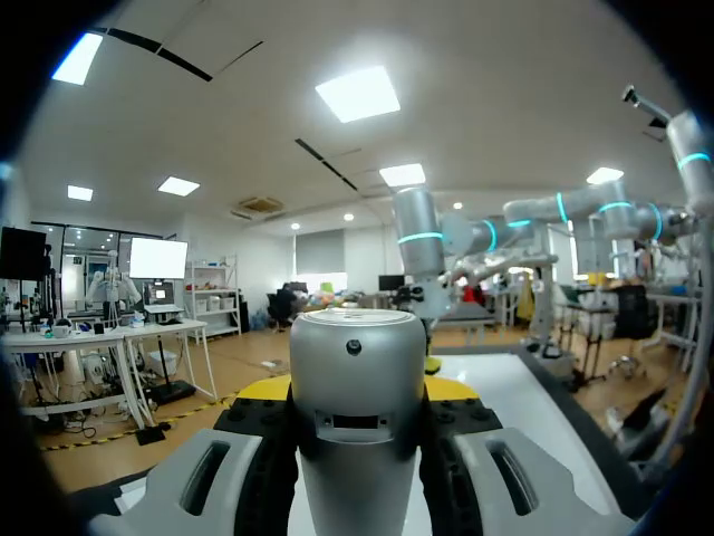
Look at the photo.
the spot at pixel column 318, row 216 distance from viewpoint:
4.85 m
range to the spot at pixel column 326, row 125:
2.07 m
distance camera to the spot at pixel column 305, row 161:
2.76 m
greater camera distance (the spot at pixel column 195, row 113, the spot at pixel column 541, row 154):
the spot at pixel column 541, row 154
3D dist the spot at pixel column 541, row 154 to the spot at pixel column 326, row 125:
2.82 m
